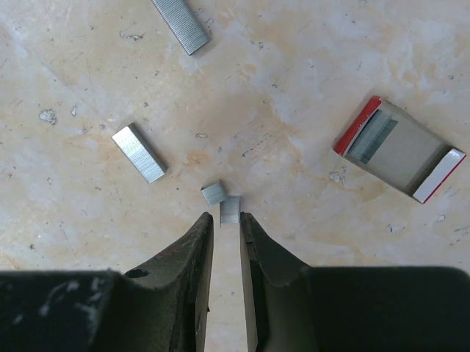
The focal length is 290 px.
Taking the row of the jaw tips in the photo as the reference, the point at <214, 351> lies below it.
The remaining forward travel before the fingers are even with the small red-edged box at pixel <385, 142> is 4.6 cm.
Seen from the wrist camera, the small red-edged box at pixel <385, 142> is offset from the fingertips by 9.5 cm to the right.
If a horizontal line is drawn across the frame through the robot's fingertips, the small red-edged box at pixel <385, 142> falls above it.
